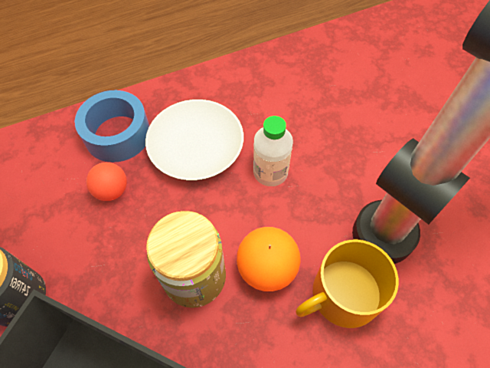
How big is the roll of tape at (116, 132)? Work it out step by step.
True span ≈ 11.7 cm
Endpoints: (97, 93), (129, 158)
Span in the image = √((129 - 97)² + (158 - 93)²) = 72 px
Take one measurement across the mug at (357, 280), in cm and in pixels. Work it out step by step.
True span ≈ 11.4 cm
Endpoints: (334, 324), (376, 245)
Span in the image = √((376 - 334)² + (324 - 245)²) = 89 px
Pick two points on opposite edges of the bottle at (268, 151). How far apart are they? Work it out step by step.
True span ≈ 5.2 cm
Endpoints: (253, 151), (291, 151)
Span in the image = 291 - 253 = 38 px
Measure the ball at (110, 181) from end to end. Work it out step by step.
True span ≈ 5.4 cm
Endpoints: (86, 181), (126, 181)
Span in the image = 126 - 86 = 40 px
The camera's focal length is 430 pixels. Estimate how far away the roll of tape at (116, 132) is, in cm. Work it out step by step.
Distance = focal length · true span / span in the image = 430 · 11.7 / 72 = 69.9 cm
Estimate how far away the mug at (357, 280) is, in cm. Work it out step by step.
Distance = focal length · true span / span in the image = 430 · 11.4 / 89 = 55.1 cm
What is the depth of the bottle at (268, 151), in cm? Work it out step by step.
Distance = focal length · true span / span in the image = 430 · 5.2 / 38 = 58.8 cm
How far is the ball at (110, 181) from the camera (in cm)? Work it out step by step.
Distance = focal length · true span / span in the image = 430 · 5.4 / 40 = 58.0 cm
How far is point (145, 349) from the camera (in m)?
0.43
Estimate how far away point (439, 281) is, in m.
0.58
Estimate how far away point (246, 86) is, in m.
0.76
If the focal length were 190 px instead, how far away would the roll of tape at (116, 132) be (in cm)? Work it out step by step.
Distance = focal length · true span / span in the image = 190 · 11.7 / 72 = 30.9 cm
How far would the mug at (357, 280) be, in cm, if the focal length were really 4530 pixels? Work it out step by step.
Distance = focal length · true span / span in the image = 4530 · 11.4 / 89 = 580.2 cm
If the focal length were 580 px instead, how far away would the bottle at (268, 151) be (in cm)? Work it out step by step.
Distance = focal length · true span / span in the image = 580 · 5.2 / 38 = 79.4 cm
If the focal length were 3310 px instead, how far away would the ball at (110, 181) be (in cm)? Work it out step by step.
Distance = focal length · true span / span in the image = 3310 · 5.4 / 40 = 446.9 cm
